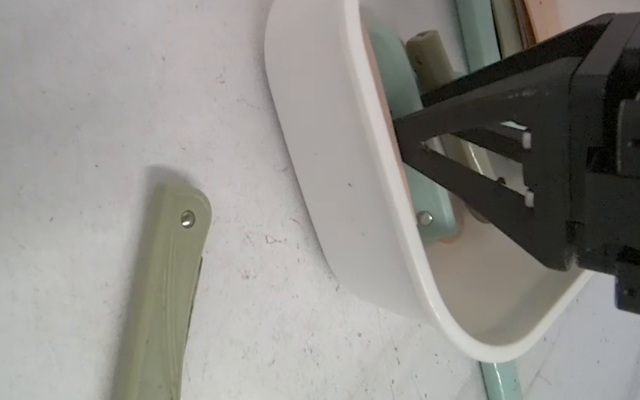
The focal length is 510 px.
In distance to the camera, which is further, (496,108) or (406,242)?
(496,108)

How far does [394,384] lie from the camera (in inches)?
10.10

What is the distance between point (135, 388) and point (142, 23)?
115mm

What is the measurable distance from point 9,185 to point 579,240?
183mm

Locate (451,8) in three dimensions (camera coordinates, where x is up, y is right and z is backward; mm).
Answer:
(98, 69, -286)

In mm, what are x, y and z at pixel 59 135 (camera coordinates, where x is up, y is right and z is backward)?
(19, -83, -152)

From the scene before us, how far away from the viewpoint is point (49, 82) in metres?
0.150

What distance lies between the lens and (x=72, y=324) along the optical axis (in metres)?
0.157

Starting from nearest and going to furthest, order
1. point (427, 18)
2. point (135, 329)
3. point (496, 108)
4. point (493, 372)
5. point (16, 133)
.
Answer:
point (16, 133)
point (135, 329)
point (496, 108)
point (427, 18)
point (493, 372)

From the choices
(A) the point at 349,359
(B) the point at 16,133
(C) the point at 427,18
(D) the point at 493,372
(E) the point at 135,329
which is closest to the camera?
(B) the point at 16,133

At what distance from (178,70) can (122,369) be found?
98 mm

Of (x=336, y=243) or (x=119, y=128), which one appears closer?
(x=119, y=128)

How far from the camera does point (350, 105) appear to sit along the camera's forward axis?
0.516ft

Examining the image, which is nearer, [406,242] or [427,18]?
[406,242]

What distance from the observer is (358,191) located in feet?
0.573

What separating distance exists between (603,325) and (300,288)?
272 mm

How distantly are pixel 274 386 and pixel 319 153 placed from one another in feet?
0.294

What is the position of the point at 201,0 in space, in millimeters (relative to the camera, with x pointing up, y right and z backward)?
(71, -45, -186)

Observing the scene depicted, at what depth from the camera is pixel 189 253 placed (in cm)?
17.5

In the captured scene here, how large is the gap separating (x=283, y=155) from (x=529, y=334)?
0.362 ft

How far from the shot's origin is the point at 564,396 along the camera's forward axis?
0.360 metres

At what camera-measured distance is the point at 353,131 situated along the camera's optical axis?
6.37 inches

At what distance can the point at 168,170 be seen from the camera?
178 millimetres
